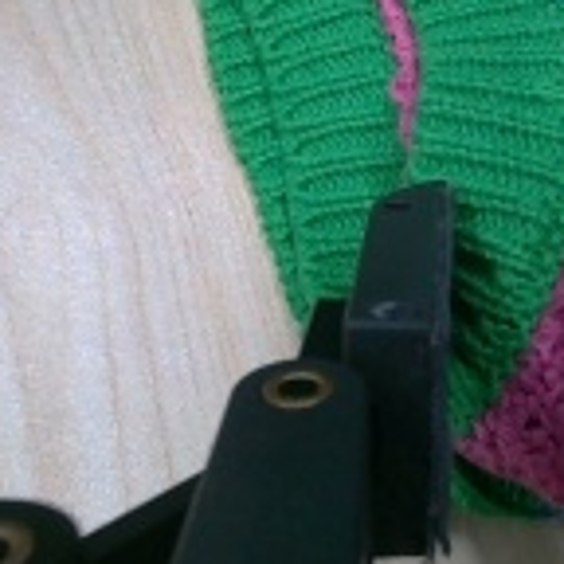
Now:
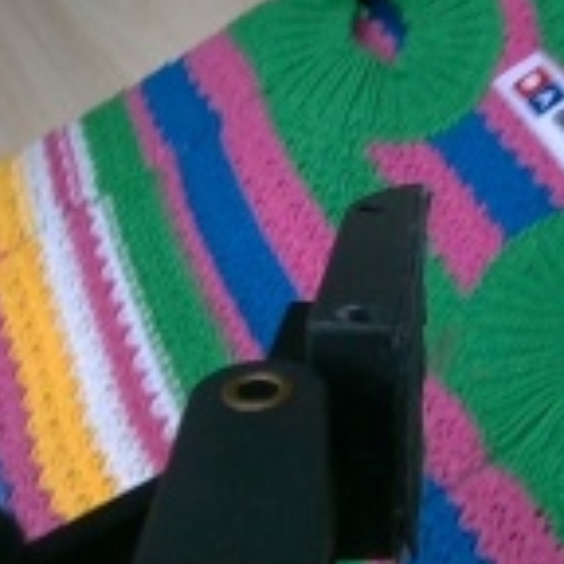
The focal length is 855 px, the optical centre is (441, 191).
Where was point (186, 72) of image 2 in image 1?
out of view
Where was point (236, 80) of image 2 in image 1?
out of view
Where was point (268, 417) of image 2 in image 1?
on the gripper
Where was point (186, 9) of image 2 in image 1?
out of view
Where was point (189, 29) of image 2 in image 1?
out of view
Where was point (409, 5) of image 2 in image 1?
out of view
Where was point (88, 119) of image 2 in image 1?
out of view
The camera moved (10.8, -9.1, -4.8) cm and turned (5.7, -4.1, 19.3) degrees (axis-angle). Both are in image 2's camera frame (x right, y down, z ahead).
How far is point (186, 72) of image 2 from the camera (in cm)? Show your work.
Same point in image 1: out of view, so can't triangulate
Estimated depth ≈ 22.6 cm
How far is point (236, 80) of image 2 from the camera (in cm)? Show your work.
Same point in image 1: out of view, so can't triangulate
Estimated depth ≈ 22.1 cm
